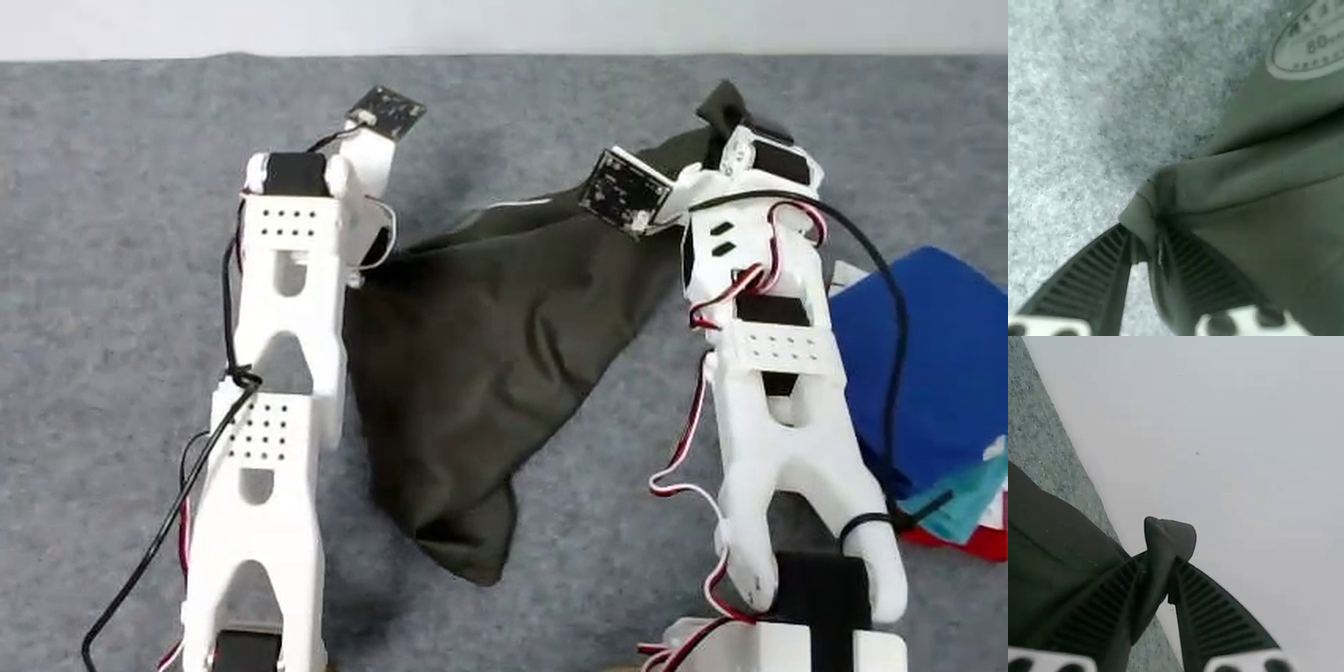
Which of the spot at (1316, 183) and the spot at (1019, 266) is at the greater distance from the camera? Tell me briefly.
That would be the spot at (1019, 266).

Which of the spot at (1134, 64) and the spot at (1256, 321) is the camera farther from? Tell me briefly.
The spot at (1134, 64) is further.

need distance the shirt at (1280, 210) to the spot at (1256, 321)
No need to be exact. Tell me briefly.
It's about 6 centimeters.

